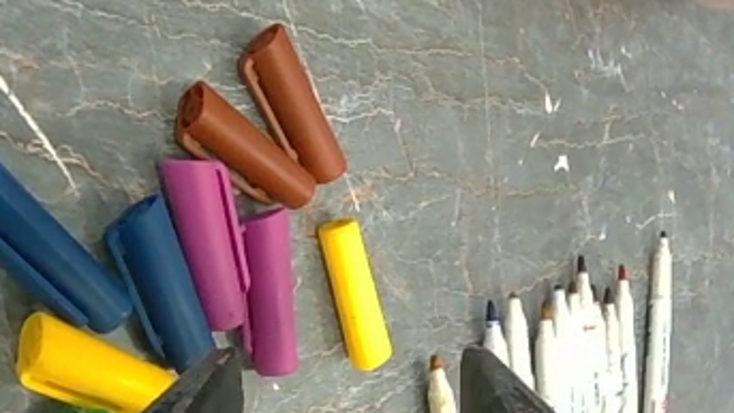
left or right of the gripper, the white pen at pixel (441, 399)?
Right.

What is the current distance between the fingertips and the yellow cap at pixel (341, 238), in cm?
8.0 cm.

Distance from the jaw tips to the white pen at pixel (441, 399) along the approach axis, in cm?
5.4 cm.

